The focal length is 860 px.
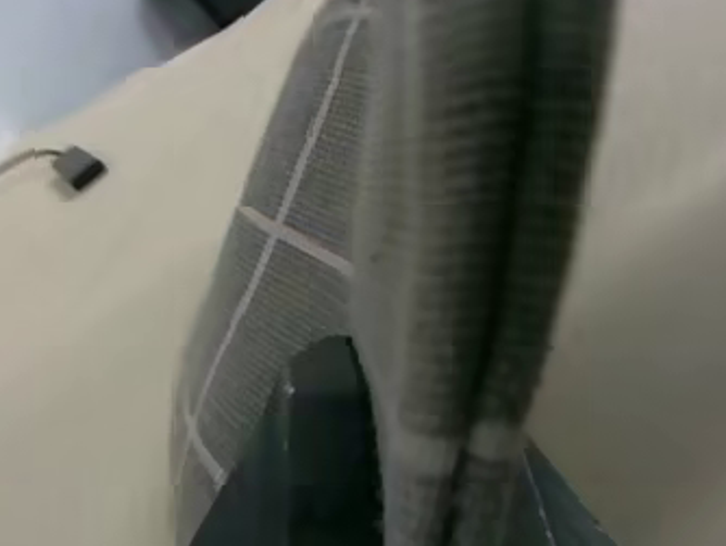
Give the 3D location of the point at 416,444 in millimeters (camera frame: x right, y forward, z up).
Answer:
(4, 60, -12)

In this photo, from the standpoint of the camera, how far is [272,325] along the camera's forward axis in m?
0.115

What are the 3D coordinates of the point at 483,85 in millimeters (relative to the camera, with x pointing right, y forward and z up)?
(9, 64, 14)

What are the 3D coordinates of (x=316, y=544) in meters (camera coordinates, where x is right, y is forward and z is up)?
(-0.003, 0.060, -0.019)

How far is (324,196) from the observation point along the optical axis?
0.375 feet

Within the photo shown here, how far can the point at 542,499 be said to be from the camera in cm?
6.9

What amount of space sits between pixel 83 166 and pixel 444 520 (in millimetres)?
529

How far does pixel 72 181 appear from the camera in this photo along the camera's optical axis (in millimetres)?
557

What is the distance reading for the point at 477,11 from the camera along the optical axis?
0.064m

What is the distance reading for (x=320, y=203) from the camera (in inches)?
4.49

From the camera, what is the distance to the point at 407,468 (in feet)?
0.198

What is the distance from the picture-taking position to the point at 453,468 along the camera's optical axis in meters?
0.059

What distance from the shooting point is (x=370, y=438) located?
69mm
